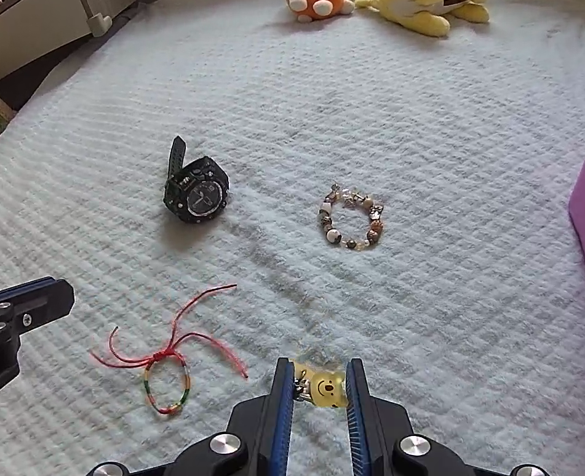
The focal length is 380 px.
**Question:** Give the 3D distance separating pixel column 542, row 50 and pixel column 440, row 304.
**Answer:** about 0.617 m

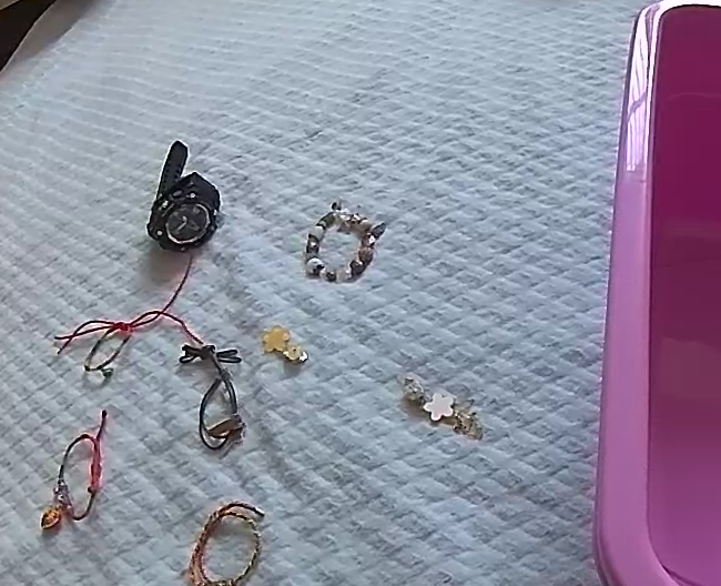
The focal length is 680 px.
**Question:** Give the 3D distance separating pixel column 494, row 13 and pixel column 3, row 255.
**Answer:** about 0.571 m

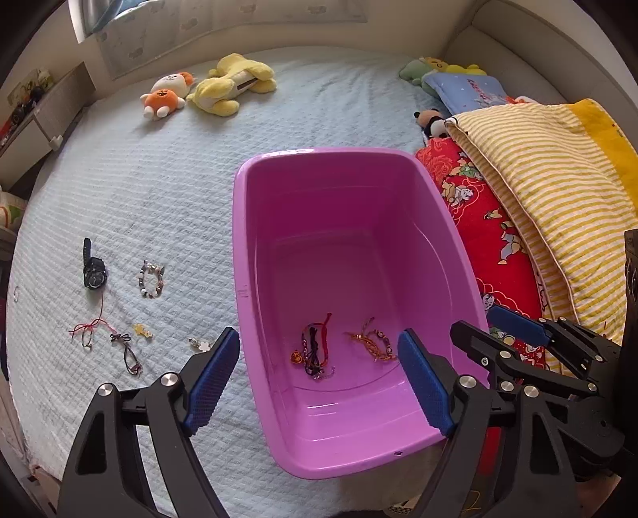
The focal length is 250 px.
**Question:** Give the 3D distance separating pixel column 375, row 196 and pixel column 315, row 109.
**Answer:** about 0.396 m

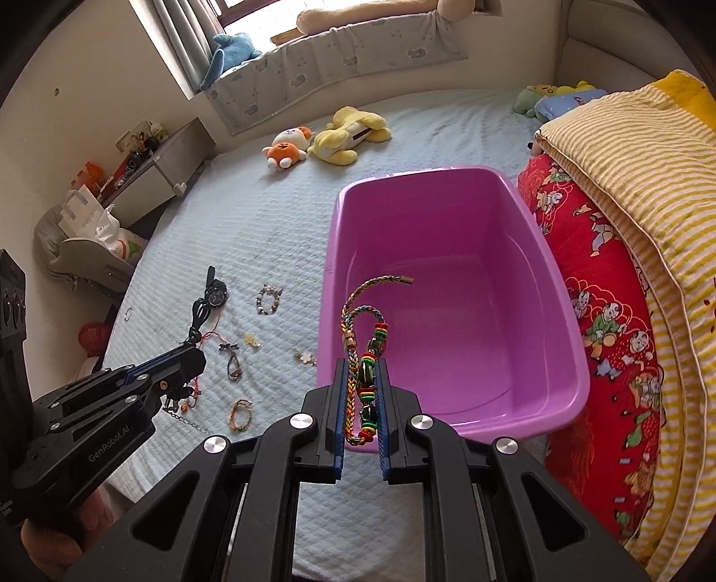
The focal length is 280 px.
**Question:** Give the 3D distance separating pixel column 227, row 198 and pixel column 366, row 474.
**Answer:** about 0.939 m

